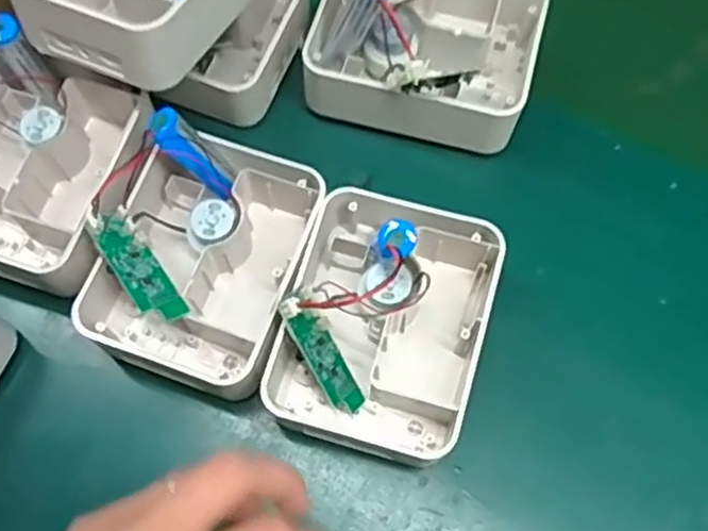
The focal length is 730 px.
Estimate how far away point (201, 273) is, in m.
0.379
